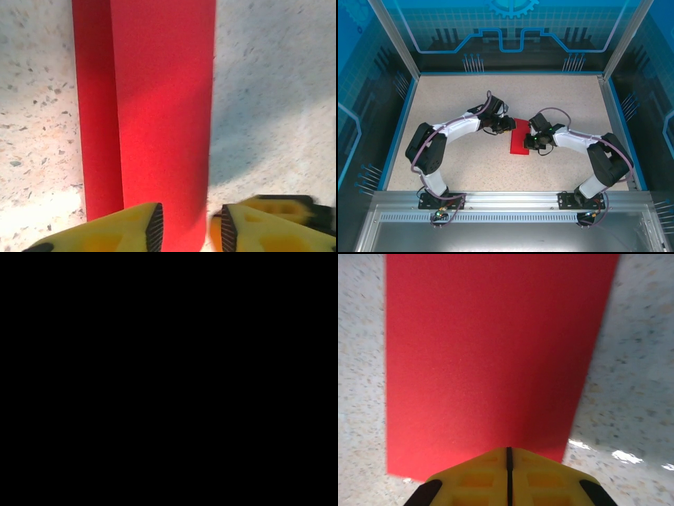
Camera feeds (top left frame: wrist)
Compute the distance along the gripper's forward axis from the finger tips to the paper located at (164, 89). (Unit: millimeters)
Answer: Around 92 millimeters forward.
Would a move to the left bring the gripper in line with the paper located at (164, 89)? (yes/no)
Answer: yes
